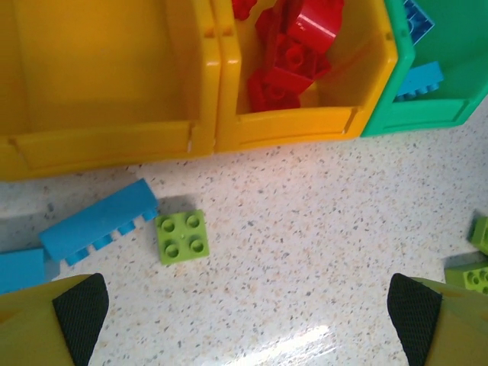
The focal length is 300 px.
What's the minimum gripper opening that fits around the lime green lego @ [181, 232]? [cm] Roughly is fine.
Answer: Roughly 3cm
How far does the camera sit from the red lego @ [267, 97]? [cm] Roughly is fine.
Answer: Roughly 22cm
